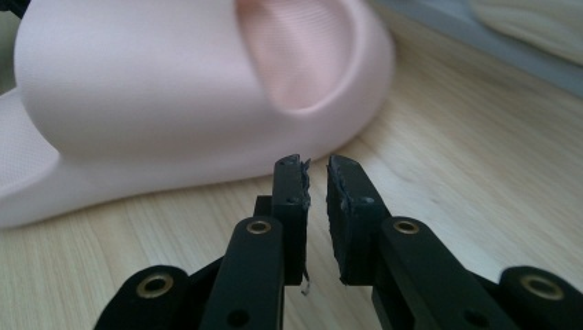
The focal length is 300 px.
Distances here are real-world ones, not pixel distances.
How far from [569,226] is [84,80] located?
18.2 cm

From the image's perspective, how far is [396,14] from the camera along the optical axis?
169 mm

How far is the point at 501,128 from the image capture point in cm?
12.9

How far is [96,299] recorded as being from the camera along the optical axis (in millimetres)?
143

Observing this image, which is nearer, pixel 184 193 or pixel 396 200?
pixel 396 200

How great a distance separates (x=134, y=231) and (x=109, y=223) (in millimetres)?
18

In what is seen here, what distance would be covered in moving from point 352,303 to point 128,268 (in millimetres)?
108

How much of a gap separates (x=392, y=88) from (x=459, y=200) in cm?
6.3

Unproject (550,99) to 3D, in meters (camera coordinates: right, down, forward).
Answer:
(0.113, -0.028, 0.129)

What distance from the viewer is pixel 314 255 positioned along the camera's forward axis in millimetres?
126

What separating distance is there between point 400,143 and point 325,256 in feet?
0.20

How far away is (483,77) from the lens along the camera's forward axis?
0.461ft

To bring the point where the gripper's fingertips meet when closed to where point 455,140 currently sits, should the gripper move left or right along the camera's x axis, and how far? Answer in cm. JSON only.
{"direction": "right", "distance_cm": 6.4}

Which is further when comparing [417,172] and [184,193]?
[184,193]

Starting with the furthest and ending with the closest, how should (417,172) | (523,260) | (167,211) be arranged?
(167,211) → (417,172) → (523,260)

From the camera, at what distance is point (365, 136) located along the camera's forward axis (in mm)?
142

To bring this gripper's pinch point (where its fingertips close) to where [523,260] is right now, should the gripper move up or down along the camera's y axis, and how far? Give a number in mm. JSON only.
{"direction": "down", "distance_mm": 28}

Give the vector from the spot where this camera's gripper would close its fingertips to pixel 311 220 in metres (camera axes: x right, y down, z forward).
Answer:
(0.000, 0.018, 0.019)

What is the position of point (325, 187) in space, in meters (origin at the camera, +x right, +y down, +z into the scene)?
(0.014, 0.010, 0.127)

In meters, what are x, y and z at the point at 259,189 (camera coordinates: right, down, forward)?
(-0.015, 0.011, 0.141)

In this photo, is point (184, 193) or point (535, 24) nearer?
point (535, 24)

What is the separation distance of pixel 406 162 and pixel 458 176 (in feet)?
0.07

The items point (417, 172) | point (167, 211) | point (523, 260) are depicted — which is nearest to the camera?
point (523, 260)

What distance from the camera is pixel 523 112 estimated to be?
0.13 metres

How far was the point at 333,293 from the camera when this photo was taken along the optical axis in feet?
0.39

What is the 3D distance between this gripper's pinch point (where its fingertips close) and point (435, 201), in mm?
53

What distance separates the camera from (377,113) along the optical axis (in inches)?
5.76
